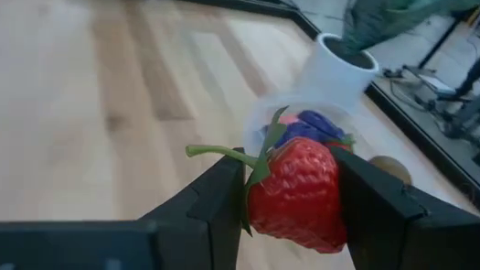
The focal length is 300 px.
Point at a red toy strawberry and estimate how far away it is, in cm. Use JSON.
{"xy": [293, 210], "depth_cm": 8.5}
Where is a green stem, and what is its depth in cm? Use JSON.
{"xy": [250, 161], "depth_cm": 9.6}
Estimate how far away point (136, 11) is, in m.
0.421
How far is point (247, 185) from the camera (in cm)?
9.3
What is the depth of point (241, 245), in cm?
21.9
